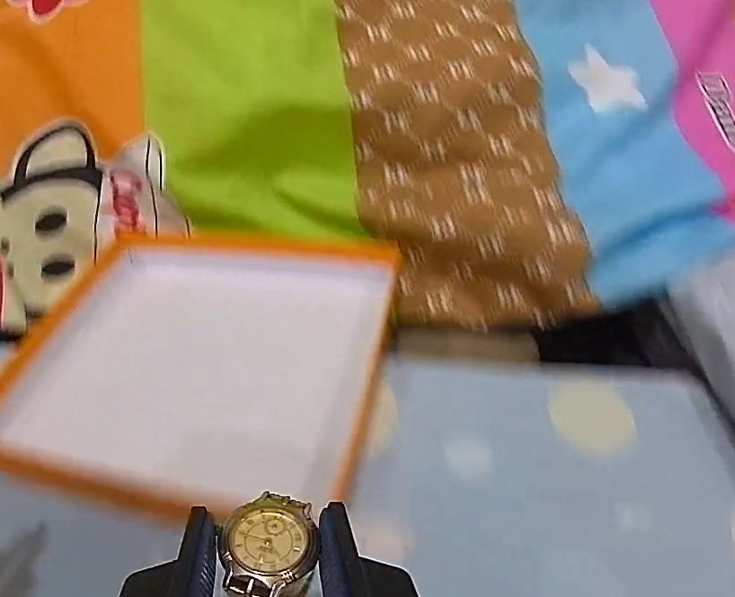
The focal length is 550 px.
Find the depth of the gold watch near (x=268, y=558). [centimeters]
about 10.4 cm
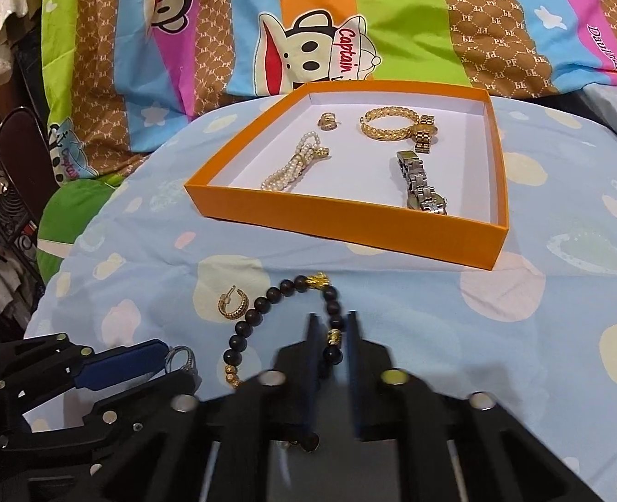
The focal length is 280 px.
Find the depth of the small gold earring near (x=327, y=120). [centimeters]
about 26.7 cm
